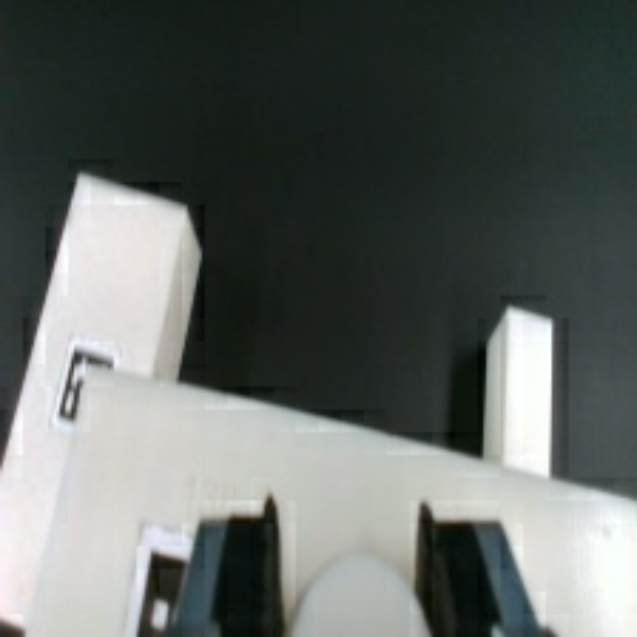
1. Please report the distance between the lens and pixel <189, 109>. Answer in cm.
~27.3 cm.
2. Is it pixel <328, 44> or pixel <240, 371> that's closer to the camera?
Pixel <240, 371>.
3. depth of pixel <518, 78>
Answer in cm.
~27.4 cm.
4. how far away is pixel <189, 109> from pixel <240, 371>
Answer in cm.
~10.1 cm.
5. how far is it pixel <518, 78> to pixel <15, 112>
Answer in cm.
~30.7 cm.
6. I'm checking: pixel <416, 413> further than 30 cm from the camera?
No.
